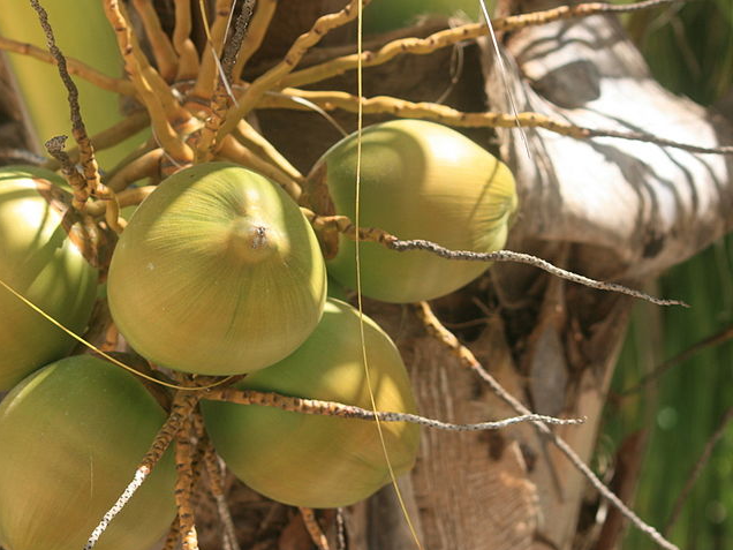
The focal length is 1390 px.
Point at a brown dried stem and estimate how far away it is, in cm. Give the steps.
Location: (492, 256)
Endpoints: (305, 215), (686, 304)
Span in pixels = sqrt((686 - 305)^2 + (304 - 215)^2) = 391 px
Physical span ≈ 35.1 cm
Depth = focal length * physical span / span in pixels = 1390 * 35.1 / 391 = 124.8 cm
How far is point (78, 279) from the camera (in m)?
1.289
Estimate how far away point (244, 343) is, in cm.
115.1
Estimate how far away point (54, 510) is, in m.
1.216
